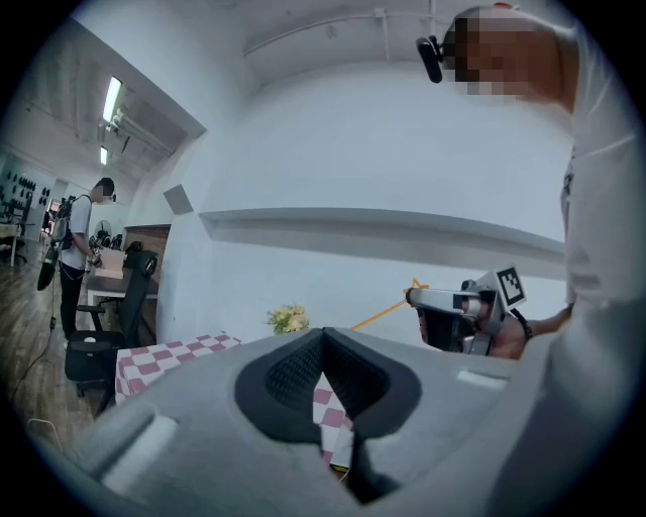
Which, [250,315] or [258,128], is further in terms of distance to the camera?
[258,128]

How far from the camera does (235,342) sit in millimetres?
731

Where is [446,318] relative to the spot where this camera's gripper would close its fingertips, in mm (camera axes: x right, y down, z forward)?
(184, 43, 80)

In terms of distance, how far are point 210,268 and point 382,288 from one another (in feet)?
3.646

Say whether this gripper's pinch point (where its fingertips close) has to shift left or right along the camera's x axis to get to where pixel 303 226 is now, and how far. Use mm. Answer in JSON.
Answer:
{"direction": "left", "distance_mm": 113}

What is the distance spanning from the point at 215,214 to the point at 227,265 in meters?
0.338

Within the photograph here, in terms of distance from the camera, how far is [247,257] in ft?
2.795

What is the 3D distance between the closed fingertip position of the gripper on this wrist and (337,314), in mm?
581

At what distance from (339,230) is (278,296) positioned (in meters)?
0.453

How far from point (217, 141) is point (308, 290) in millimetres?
1300

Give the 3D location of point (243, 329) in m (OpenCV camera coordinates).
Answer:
(-0.463, 0.423, 0.777)

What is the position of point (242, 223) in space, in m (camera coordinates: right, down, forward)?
(-0.528, -0.218, 0.915)

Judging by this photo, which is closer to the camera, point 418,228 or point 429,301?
point 429,301

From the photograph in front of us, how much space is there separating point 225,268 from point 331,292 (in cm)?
71.7

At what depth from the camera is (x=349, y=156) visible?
595 millimetres

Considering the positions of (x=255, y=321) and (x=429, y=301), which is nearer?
(x=429, y=301)

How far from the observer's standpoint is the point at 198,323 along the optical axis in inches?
35.30

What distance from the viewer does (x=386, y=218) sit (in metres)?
0.589

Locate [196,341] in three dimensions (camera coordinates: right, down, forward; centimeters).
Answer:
(-67.0, 44.8, 60.1)

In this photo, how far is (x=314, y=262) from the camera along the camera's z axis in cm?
72.7

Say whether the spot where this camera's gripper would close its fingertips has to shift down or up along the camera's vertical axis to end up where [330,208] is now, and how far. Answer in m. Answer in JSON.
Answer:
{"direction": "up", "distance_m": 0.243}

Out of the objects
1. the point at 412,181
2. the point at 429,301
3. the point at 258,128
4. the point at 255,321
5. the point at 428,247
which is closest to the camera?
the point at 429,301

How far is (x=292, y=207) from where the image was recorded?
2.048 feet

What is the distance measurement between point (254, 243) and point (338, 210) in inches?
21.47

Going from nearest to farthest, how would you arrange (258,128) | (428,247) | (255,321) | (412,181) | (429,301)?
1. (429,301)
2. (412,181)
3. (428,247)
4. (255,321)
5. (258,128)

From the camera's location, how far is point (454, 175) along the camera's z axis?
1.486ft

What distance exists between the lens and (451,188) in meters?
0.450
